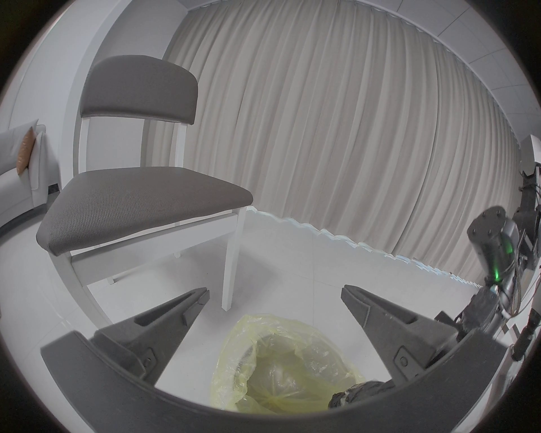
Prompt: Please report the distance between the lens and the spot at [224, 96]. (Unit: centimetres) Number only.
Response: 121.8

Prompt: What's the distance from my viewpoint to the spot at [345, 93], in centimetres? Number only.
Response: 97.5

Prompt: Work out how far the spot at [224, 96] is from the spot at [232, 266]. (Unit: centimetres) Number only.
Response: 166.9

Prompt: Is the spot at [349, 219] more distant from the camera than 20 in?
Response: Yes.

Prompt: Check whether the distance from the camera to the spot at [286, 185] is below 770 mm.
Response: No.

